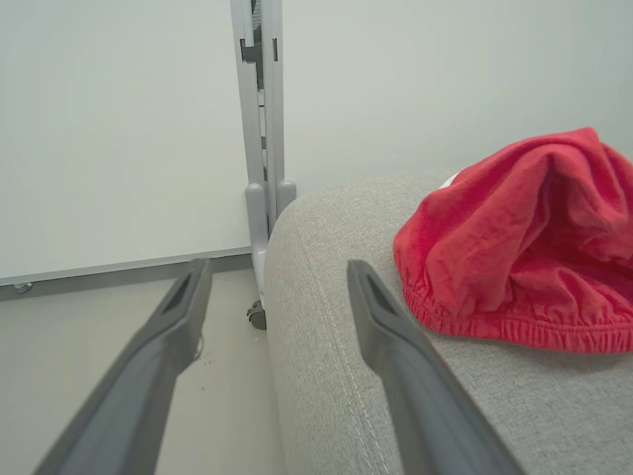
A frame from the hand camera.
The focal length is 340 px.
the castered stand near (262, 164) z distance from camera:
68.8cm
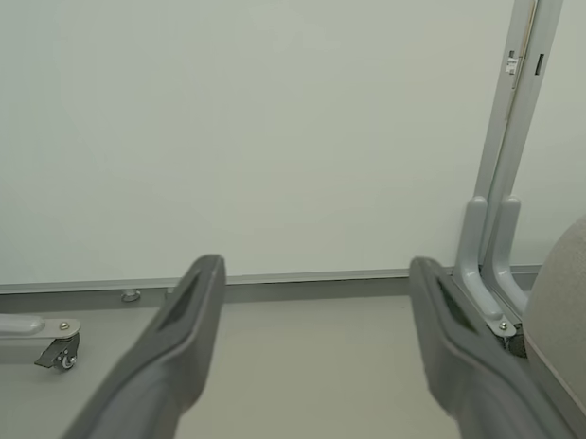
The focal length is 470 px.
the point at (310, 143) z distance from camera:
79.7cm
